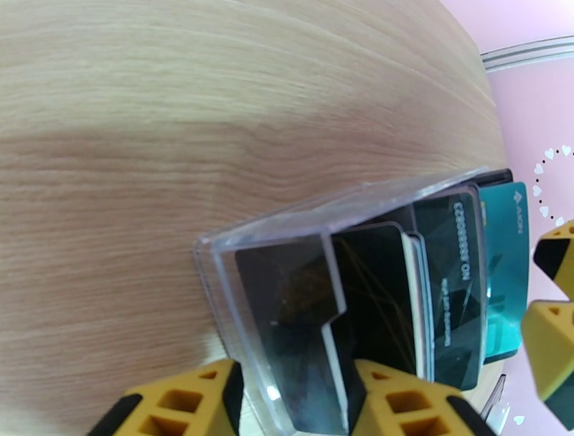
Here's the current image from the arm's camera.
the spot at (88, 296) camera depth:
7.5 centimeters
lens-to-spot at (178, 24) distance:
9.3 centimeters
camera-to-spot at (279, 305) distance:
8.9 centimeters
the spot at (209, 207) z-depth:
10.3 centimeters
the spot at (206, 191) z-depth:
10.2 centimeters
the spot at (194, 328) distance from viewpoint:
9.7 centimeters
